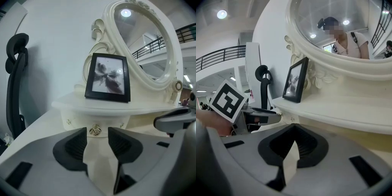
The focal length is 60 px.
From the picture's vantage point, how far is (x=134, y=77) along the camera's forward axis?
0.702 feet

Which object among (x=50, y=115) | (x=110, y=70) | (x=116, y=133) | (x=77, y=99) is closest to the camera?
(x=116, y=133)

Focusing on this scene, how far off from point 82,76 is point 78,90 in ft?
0.191

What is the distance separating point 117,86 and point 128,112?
0.235ft

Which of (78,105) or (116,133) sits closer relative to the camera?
(116,133)

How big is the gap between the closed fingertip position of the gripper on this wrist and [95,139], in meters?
0.058

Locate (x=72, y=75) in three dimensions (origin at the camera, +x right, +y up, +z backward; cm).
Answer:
(-11.0, 9.8, -23.4)

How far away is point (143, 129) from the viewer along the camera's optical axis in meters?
0.162

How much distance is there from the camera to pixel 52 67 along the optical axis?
218mm

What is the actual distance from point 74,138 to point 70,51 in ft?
1.020

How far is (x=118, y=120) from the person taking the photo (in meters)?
0.130

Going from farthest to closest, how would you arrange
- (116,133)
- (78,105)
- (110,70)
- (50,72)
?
(50,72) > (110,70) > (78,105) > (116,133)

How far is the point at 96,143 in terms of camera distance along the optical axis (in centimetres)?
12.0

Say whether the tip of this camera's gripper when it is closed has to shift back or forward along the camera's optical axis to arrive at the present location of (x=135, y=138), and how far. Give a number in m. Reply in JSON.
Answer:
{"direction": "back", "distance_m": 0.057}

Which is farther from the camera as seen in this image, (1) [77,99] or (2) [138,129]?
(2) [138,129]

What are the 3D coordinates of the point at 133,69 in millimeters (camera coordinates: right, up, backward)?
(141, 111, -194)

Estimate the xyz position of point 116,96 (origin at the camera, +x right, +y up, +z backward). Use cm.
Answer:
(4.7, 0.2, -14.2)

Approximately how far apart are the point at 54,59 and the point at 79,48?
134 millimetres

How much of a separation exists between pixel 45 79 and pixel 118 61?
35.1 centimetres

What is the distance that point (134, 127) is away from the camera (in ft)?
0.573

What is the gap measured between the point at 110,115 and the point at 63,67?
274 millimetres

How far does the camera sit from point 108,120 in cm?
12.5

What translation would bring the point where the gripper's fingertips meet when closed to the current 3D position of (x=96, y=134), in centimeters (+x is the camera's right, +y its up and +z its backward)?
(-0.9, -3.6, -1.8)

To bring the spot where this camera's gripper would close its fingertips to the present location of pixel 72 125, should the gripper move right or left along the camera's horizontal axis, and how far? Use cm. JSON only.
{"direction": "left", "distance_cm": 7.2}

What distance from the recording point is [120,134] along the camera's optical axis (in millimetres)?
73

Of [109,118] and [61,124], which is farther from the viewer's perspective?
[61,124]

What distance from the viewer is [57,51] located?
0.196 m
